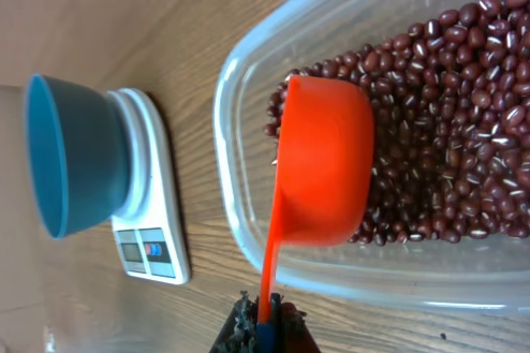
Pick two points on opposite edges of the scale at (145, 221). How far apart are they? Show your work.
Real size ≈ 21.4 cm
Edge pixels: (124, 88), (156, 281)
Size in pixels = sqrt((156 - 124)^2 + (281 - 88)^2) = 196 px
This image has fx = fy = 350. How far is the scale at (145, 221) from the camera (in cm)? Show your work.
Depth = focal length * real size / size in pixels = 350 * 21.4 / 196 = 38.2 cm
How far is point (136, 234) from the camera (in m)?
0.404
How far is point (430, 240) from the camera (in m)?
0.157
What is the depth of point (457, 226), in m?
0.142
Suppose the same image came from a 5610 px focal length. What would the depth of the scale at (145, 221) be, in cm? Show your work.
Depth = focal length * real size / size in pixels = 5610 * 21.4 / 196 = 612.5 cm
